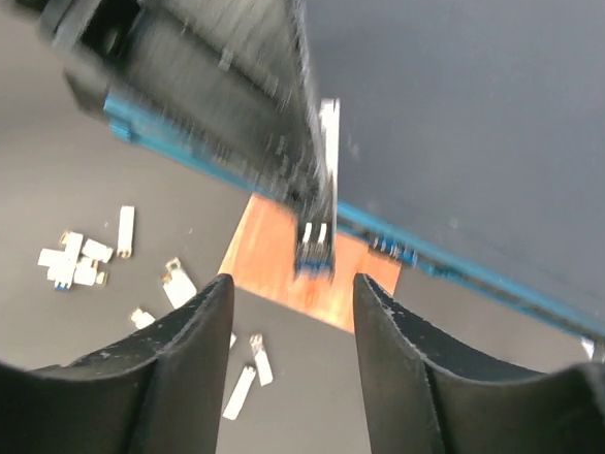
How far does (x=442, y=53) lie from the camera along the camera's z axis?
9.66 inches

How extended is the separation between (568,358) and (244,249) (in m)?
0.52

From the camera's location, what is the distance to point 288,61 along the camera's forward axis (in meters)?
0.12

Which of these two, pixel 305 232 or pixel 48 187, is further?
pixel 48 187

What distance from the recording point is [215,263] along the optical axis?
0.48m

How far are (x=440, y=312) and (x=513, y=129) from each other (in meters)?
0.36

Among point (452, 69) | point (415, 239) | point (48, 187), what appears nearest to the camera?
point (415, 239)

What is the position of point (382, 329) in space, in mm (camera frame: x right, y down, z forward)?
(21, 27, 106)

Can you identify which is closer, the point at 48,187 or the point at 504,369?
the point at 504,369

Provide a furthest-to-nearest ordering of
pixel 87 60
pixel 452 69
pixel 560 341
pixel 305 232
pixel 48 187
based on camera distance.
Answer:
pixel 560 341 → pixel 48 187 → pixel 452 69 → pixel 305 232 → pixel 87 60

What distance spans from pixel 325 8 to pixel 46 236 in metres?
0.38

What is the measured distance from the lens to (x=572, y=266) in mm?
255

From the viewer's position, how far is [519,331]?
1.948 ft

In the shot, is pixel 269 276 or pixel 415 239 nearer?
pixel 415 239

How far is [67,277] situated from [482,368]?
0.44 meters

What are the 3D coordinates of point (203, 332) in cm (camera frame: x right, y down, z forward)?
(-2.2, 2.4, 9.1)

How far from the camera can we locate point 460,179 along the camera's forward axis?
0.774 ft

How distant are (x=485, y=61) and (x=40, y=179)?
45.0 centimetres

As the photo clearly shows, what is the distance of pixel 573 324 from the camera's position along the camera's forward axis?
0.877 feet

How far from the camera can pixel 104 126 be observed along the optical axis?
0.48 metres

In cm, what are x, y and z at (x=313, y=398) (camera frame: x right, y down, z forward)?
(1.3, 20.7, 48.6)

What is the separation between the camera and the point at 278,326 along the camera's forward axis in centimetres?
48.9

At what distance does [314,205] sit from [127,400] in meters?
0.09
